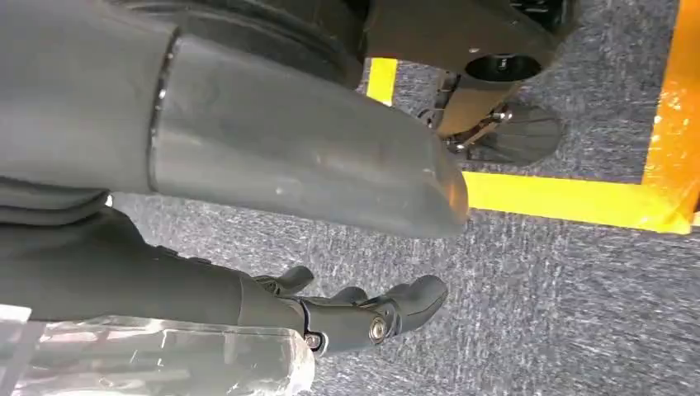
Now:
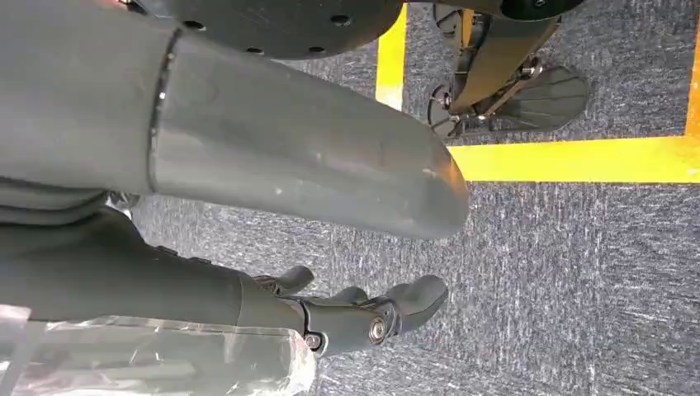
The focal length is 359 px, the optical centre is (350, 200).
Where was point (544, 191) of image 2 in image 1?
[512, 222]
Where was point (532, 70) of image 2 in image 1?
[502, 115]
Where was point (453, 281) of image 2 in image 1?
hidden
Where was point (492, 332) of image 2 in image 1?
[452, 351]
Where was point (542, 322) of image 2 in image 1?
[499, 346]
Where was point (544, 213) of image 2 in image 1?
[510, 242]
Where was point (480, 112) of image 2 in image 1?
[461, 141]
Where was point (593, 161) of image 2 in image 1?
[559, 199]
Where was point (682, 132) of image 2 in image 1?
[639, 181]
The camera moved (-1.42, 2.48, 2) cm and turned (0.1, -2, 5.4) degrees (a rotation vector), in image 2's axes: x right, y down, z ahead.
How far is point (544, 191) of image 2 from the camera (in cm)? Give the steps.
Same point in image 1: (512, 222)
Lens distortion: small
Without the rotation = (512, 222) rotated by (-0.1, 2, -5.4) degrees = (529, 207)
Parallax in y = 207 − 191 = 16 px
Pixels from centre = 207 − 200 = 7 px
Depth = (focal length × move down − pixels from centre × move ahead) ÷ parallax = (359 × 2.48 − 7 × 2) ÷ 16 = (890.32 − 14) ÷ 16 = 876.32 ÷ 16 = 54.8 cm
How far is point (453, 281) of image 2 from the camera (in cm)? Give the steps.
Same point in image 1: hidden, so can't triangulate
Depth by eye ≈ 62.9 cm
